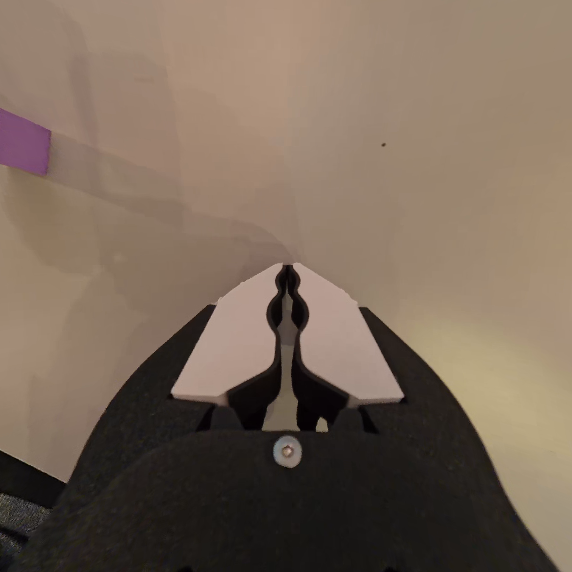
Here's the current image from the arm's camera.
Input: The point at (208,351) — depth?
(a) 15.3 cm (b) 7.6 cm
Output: b
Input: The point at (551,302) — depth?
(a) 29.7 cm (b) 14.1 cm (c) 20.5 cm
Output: b
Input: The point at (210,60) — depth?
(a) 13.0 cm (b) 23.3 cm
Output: a
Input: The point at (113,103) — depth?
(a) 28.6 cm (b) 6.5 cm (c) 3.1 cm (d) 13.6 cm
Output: d
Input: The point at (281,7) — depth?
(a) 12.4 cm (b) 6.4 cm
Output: a
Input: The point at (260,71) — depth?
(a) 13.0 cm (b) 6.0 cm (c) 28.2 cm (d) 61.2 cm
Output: a
